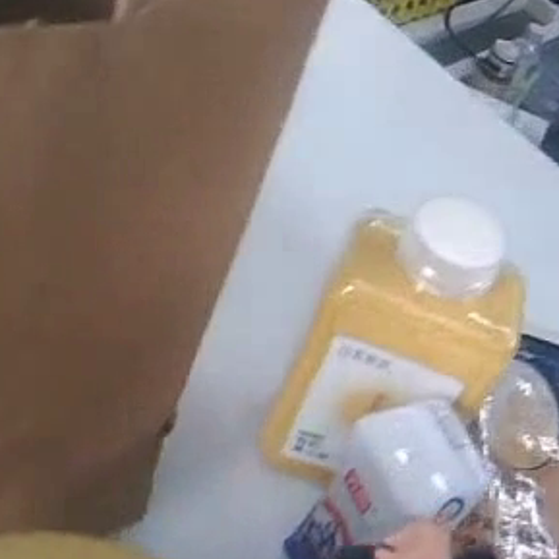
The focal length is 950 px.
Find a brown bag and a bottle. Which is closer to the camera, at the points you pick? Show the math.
Brown bag: pixel (33, 126), depth ≈ 19.0 cm
Bottle: pixel (416, 323), depth ≈ 37.7 cm
Depths: 19.0 < 37.7
Closer to the camera: brown bag
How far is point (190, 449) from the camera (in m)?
0.445
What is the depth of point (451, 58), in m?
2.125
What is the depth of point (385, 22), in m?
0.785
